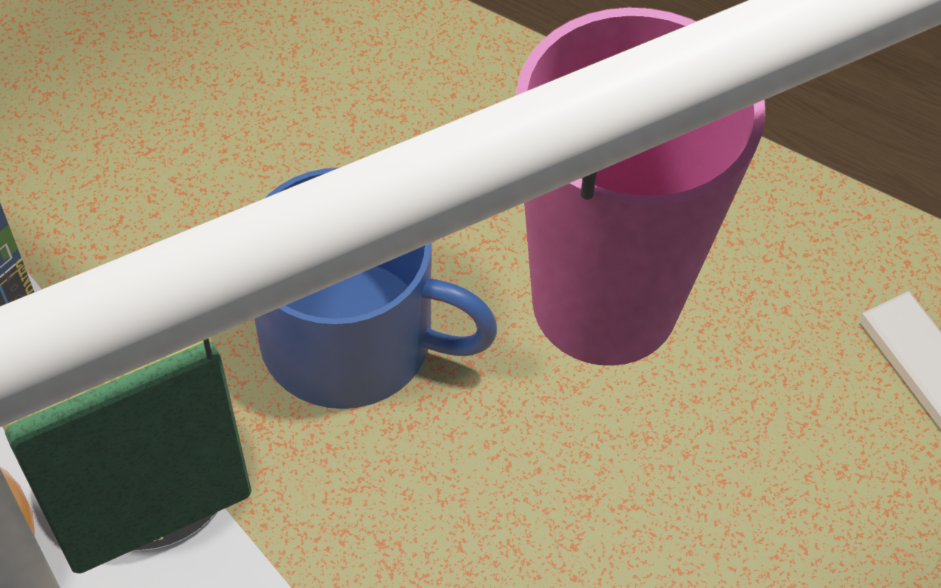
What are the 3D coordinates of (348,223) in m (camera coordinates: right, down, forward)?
(-0.029, -0.017, 0.385)

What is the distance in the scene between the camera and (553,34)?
18.65 inches

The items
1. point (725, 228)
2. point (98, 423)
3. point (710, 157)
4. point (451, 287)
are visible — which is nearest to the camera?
point (98, 423)

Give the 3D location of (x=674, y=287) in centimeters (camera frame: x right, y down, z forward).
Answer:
(6.1, -0.2, 49.7)

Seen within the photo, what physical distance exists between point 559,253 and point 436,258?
0.403 metres

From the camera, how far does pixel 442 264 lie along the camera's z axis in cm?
88.5

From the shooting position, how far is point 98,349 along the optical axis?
370 mm

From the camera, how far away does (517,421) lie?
836 mm

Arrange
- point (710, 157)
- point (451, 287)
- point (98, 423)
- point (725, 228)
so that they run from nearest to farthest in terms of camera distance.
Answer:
point (98, 423), point (710, 157), point (451, 287), point (725, 228)

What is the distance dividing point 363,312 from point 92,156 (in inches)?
7.24

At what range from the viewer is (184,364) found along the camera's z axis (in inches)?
16.32

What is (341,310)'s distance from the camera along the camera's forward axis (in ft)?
2.833

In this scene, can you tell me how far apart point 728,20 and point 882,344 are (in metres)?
0.471

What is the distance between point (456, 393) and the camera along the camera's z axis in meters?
0.844

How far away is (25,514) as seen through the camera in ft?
2.467

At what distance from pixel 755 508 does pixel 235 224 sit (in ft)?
1.603

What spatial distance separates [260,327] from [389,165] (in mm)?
431

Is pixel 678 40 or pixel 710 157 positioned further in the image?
pixel 710 157

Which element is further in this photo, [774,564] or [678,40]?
[774,564]

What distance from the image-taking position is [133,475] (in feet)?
1.456

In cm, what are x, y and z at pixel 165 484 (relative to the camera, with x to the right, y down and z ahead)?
(-8.4, 5.3, 45.6)

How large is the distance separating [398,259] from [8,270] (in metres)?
0.195

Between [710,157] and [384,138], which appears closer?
[710,157]
